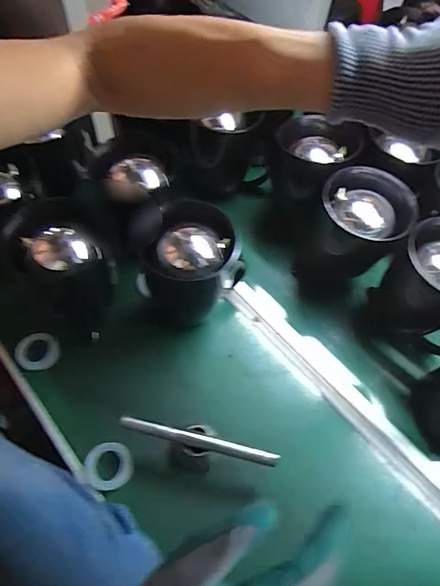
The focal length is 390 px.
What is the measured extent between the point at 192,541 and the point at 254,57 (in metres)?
0.318

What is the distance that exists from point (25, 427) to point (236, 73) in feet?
1.952

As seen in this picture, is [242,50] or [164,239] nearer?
[242,50]

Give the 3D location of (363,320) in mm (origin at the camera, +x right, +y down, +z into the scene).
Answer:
(243, 46, 660)

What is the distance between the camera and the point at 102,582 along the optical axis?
0.381m

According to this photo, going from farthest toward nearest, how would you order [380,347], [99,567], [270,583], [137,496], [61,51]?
[380,347] → [137,496] → [99,567] → [61,51] → [270,583]

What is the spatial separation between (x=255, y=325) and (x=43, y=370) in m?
0.335

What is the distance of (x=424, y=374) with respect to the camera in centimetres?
62.2

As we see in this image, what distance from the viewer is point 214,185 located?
78.2 centimetres

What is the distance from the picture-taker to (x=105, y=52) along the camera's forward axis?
27.8cm

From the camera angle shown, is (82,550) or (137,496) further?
(137,496)

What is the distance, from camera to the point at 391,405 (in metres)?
0.611

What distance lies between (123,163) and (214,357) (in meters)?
0.326

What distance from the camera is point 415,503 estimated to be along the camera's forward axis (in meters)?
0.528

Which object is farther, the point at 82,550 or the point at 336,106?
the point at 82,550

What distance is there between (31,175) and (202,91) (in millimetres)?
394

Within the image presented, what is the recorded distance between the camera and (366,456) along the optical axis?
0.561 m

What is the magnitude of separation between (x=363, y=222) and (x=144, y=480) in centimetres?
47.4

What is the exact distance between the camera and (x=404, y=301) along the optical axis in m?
0.610

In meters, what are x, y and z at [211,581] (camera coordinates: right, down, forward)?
(-0.005, 0.177, 0.242)

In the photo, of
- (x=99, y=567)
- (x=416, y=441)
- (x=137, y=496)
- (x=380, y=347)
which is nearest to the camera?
(x=99, y=567)

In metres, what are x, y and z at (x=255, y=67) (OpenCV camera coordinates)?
(0.024, -0.148, 0.253)

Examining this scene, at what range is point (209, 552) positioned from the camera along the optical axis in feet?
0.816
